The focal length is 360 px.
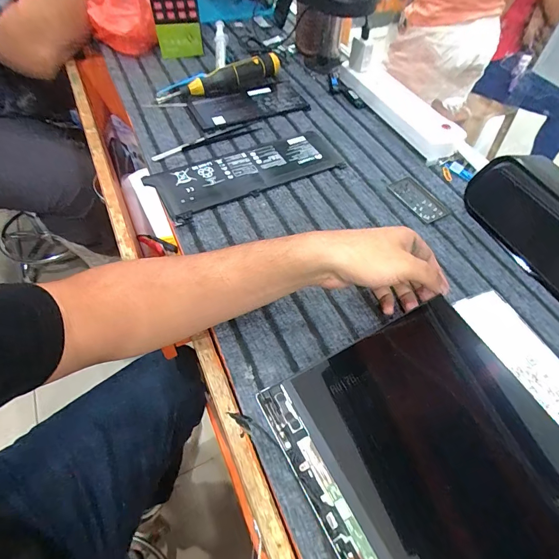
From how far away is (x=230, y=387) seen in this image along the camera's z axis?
0.336 meters

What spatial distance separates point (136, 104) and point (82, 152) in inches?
11.35

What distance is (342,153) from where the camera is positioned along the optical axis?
540 millimetres

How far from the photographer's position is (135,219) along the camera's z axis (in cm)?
64.8

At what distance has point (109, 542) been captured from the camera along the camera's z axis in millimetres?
453

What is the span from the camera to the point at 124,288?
30.8 centimetres

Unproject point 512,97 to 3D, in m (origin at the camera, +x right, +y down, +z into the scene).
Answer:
(0.848, -0.663, 1.318)

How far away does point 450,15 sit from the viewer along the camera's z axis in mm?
998

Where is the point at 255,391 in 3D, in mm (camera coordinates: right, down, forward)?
(-22, 102, 331)

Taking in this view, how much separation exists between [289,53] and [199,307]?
0.629 m

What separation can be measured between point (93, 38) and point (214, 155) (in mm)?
440

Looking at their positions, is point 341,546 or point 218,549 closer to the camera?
point 341,546

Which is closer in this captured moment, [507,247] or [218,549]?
[507,247]

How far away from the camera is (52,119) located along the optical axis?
86.3cm

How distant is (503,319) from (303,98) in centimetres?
47.5

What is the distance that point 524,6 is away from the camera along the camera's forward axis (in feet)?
3.634

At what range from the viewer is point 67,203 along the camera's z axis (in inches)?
34.06

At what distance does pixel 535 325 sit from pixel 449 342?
0.879 ft

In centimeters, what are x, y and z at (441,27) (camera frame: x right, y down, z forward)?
(45.2, -70.1, 100.9)

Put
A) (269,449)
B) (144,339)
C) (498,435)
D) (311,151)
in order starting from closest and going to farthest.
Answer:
(269,449), (144,339), (311,151), (498,435)

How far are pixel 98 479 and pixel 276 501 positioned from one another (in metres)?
0.309

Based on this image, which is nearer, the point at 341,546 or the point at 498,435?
the point at 341,546

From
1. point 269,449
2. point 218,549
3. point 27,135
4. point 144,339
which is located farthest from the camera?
point 218,549
